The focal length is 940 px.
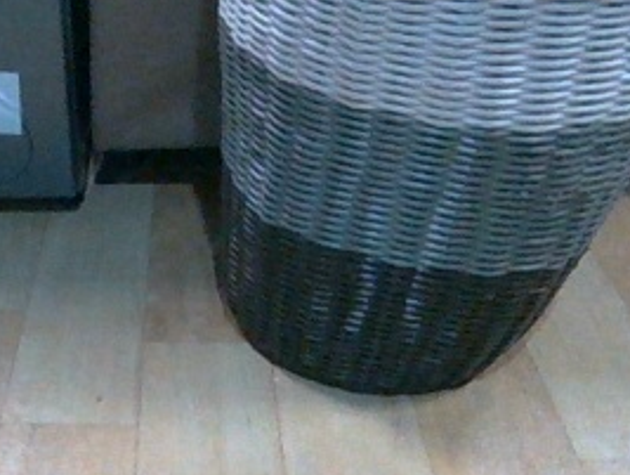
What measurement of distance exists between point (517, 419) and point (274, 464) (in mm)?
234

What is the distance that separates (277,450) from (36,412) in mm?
223

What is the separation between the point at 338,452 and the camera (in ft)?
2.787

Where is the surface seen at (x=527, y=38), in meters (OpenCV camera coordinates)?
(0.145, -0.138, 0.682)

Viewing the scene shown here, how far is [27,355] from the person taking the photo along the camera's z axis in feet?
2.978

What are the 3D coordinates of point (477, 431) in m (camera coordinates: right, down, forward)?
(0.143, 0.174, 0.888)

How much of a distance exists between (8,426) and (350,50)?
45.0cm

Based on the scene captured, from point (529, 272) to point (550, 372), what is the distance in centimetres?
17.9

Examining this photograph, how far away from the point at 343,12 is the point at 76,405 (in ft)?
1.427

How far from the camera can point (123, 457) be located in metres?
0.814

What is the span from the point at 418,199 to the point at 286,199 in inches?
4.51

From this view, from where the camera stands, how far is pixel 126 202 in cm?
113.8

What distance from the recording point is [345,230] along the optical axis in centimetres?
79.6

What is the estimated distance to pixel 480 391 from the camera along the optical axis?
3.050ft

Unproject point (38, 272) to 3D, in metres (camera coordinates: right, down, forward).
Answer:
(-0.307, 0.040, 1.017)

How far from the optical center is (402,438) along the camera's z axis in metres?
0.872

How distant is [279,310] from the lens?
88.7 cm

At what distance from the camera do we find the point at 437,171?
0.749 m
